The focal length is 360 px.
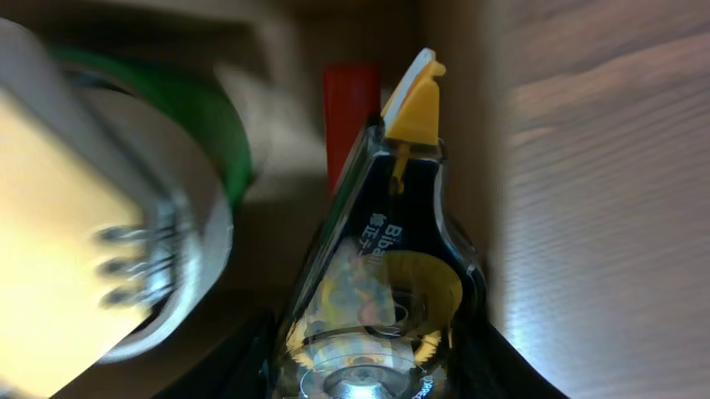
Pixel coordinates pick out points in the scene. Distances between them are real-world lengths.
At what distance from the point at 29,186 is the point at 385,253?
80 mm

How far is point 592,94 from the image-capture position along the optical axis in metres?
0.155

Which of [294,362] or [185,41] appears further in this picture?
[185,41]

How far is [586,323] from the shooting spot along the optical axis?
0.189 m

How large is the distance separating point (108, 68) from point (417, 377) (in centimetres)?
13.2

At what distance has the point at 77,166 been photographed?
8.2 centimetres

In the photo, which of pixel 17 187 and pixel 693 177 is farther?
pixel 693 177

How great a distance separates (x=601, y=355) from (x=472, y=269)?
0.177m

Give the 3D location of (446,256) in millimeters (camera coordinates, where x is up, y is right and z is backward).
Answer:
(-11, 18, -73)

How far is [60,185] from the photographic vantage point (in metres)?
0.081

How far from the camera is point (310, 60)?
157mm

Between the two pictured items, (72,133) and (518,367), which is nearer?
(518,367)

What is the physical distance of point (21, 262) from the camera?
0.274 feet

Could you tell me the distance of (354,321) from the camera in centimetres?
7.9

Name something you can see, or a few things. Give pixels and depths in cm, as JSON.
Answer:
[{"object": "green tape roll", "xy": [216, 132], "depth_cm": 13.9}]

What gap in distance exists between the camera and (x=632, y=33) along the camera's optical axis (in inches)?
5.78

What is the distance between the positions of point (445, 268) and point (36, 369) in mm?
115

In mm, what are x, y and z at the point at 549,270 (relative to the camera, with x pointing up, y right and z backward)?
(-36, 97, -182)
